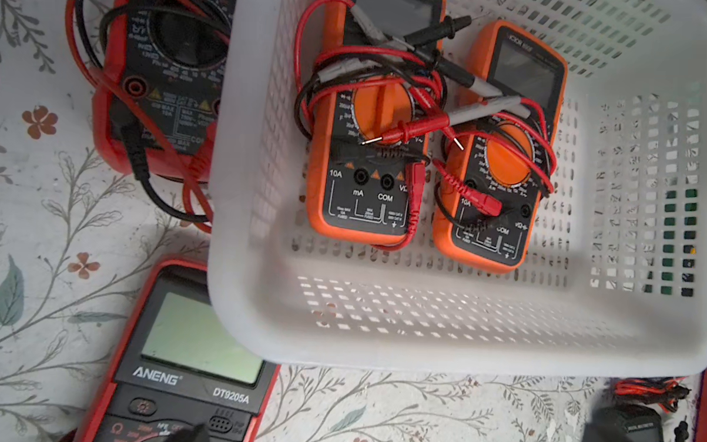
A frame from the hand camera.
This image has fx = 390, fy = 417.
What's the camera-distance offset of pixel [678, 245] beyond pixel [599, 345]? Answer: approximately 1.7 inches
